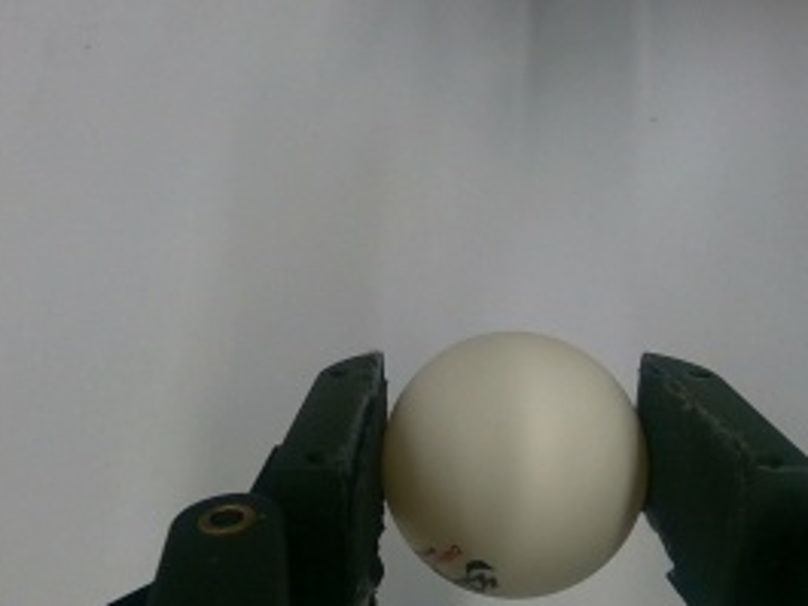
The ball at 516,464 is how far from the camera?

Roughly 0.077 metres.

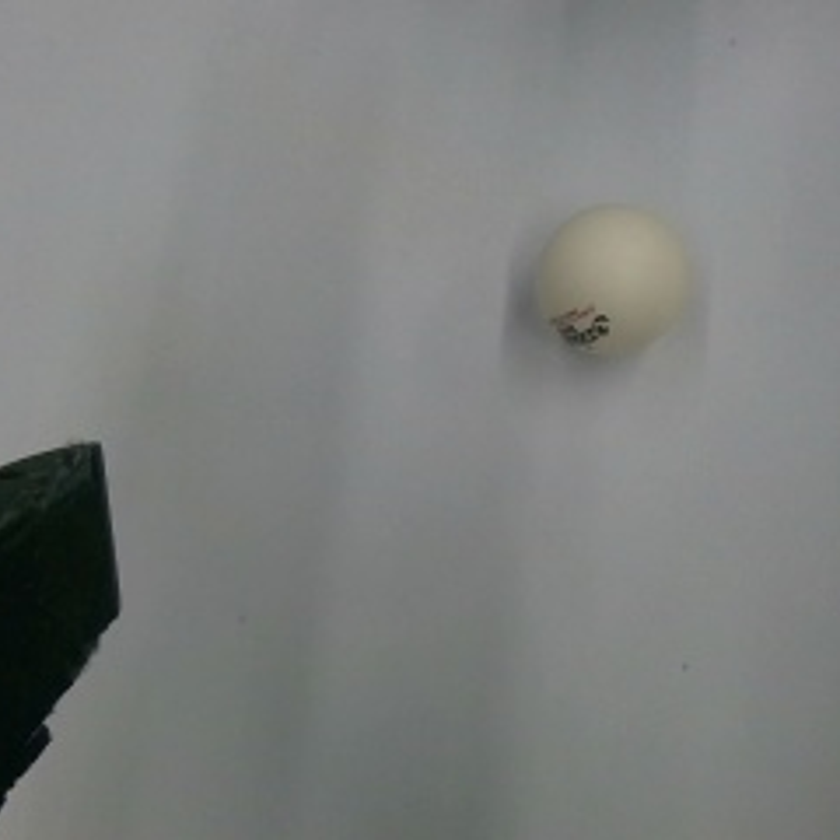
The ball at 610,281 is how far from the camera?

Roughly 0.190 metres.

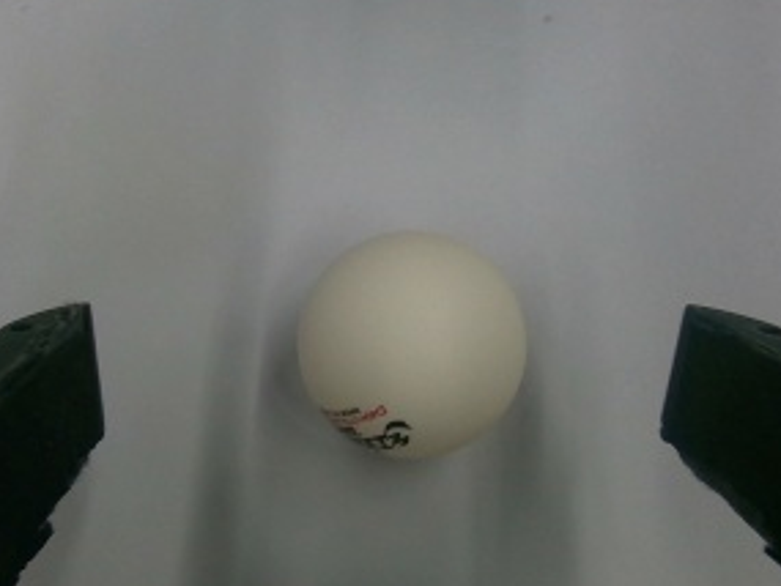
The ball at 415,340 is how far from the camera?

Roughly 0.091 metres.

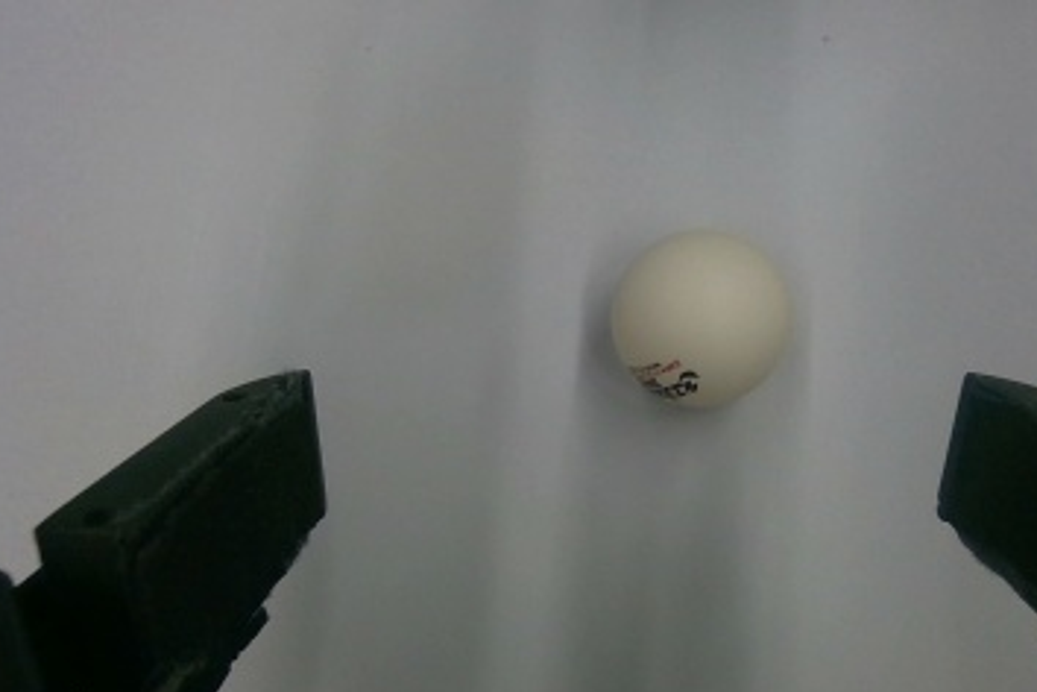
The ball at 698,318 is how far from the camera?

Roughly 0.130 metres.

